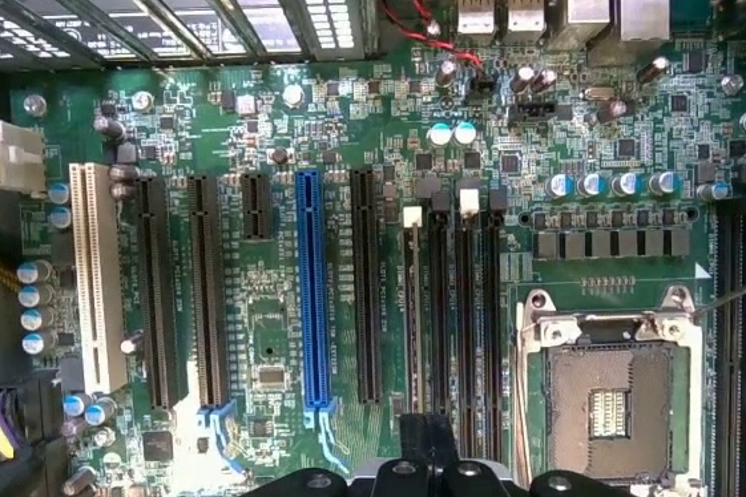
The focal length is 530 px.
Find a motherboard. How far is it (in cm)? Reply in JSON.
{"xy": [301, 255], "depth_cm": 20.0}
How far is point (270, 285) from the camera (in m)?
0.208
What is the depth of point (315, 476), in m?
0.105
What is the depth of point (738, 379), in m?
0.209
